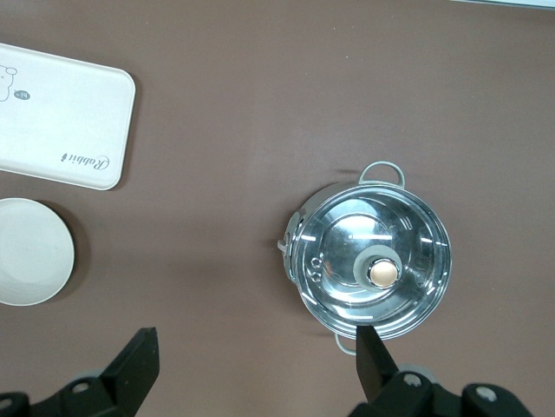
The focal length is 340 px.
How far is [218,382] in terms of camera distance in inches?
25.84

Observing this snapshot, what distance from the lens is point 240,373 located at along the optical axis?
65.6cm

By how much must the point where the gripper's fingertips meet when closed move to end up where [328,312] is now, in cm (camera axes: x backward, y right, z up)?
(-36.3, 8.7, -10.1)

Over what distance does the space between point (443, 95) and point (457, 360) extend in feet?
1.705

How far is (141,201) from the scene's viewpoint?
0.623 m

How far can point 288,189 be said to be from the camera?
0.628 m

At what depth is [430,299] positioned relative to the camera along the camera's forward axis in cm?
52.5

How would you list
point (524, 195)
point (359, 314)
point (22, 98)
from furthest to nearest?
point (524, 195) → point (22, 98) → point (359, 314)

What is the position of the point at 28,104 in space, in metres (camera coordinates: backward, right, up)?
(-0.600, -0.454, 0.190)

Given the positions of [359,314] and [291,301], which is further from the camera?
[291,301]

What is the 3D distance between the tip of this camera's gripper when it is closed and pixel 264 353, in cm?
53.7

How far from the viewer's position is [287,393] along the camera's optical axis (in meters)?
0.662

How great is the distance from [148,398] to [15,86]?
0.633m

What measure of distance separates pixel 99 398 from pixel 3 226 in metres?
0.686

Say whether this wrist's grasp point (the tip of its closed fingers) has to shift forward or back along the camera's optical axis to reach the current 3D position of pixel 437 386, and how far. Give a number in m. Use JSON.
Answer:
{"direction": "back", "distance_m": 0.060}

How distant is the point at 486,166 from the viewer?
0.633 meters

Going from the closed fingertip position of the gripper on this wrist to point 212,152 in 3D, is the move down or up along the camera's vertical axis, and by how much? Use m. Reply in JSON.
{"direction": "up", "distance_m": 0.166}

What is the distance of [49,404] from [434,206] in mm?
652

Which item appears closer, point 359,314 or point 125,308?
point 359,314

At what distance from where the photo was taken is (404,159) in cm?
62.9

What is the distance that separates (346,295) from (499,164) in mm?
387

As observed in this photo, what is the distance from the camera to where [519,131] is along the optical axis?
2.064 ft

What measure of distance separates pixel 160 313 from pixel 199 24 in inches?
21.22

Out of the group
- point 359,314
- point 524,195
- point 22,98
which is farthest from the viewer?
point 524,195

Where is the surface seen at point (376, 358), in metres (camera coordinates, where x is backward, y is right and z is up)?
(-0.119, 0.035, -0.053)

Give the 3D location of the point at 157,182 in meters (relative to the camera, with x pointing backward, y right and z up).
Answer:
(-0.621, -0.227, 0.050)
